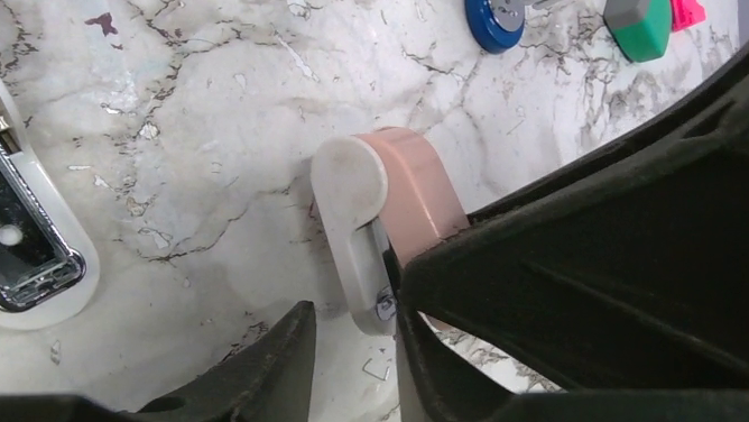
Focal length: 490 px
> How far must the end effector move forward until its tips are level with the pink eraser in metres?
About 0.288 m
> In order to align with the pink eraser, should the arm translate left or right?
Right
